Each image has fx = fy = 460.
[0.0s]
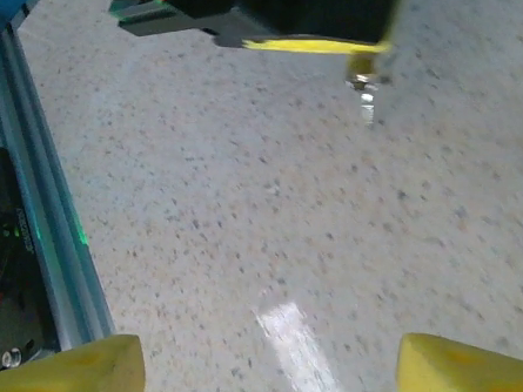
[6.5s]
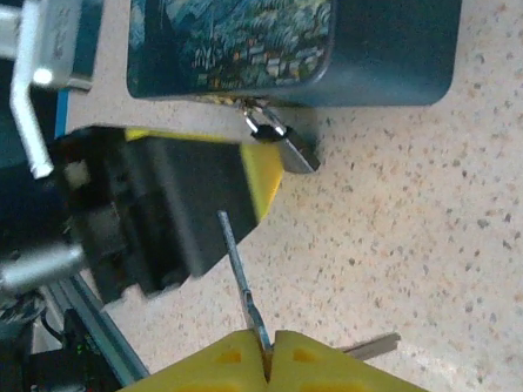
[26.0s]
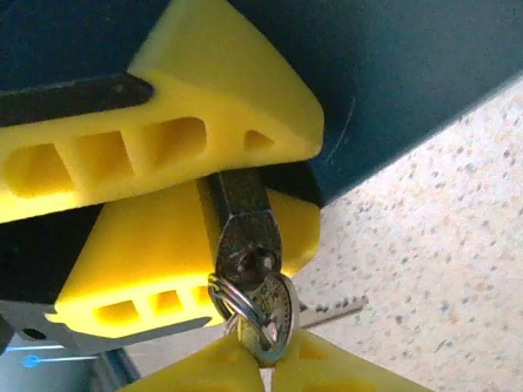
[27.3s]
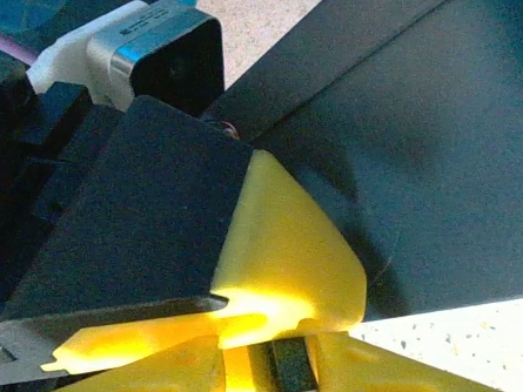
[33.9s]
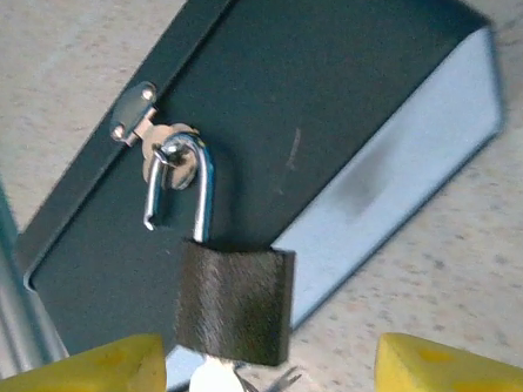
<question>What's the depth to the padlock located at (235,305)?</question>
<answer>~11.4 cm</answer>
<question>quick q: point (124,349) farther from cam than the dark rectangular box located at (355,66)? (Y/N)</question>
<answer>N</answer>
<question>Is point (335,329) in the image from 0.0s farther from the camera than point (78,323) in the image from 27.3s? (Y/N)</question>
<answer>Y</answer>
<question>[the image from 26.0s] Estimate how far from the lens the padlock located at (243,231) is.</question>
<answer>~8.4 cm</answer>
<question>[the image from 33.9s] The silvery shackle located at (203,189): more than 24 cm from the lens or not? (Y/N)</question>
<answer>N</answer>
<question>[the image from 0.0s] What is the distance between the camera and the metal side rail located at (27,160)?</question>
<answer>~39.2 cm</answer>
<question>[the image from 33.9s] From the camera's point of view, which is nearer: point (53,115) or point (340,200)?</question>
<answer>point (340,200)</answer>
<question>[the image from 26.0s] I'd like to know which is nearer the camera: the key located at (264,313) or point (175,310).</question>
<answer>the key located at (264,313)</answer>
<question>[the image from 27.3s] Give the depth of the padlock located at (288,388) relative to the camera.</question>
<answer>~8.7 cm</answer>
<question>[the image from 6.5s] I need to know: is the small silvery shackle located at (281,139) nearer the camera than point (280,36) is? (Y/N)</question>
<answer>N</answer>
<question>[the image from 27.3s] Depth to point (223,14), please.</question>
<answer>~46.4 cm</answer>
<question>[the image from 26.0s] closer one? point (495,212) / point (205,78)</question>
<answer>point (205,78)</answer>
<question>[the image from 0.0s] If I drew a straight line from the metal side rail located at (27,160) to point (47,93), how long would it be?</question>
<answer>~6.2 cm</answer>
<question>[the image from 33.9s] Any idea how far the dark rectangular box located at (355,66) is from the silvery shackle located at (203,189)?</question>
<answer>~5.2 cm</answer>
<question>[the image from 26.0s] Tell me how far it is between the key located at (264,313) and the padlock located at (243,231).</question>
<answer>~1.5 cm</answer>
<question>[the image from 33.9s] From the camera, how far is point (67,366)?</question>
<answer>~7.7 cm</answer>
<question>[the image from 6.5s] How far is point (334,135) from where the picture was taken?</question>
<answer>~24.3 cm</answer>
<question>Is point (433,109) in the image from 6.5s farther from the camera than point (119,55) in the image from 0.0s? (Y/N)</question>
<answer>N</answer>
